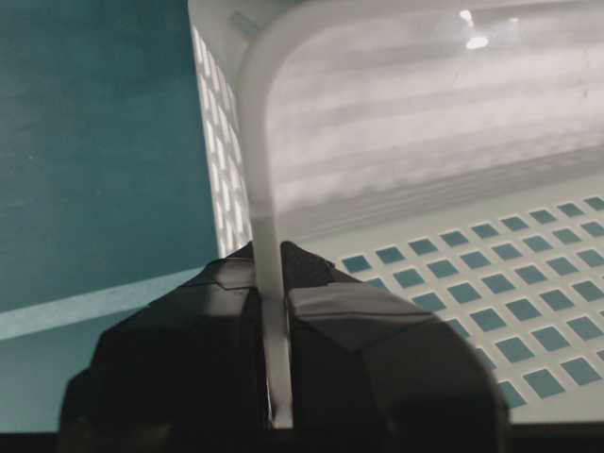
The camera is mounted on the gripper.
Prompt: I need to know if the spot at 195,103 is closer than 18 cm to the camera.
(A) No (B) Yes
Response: A

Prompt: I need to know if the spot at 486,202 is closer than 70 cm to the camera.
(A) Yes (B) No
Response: A

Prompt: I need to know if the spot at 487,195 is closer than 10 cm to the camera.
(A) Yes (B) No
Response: B

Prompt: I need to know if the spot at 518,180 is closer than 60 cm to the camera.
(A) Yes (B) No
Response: A

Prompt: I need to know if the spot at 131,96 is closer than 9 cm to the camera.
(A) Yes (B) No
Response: B

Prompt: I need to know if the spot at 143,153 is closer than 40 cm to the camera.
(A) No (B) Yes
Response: B

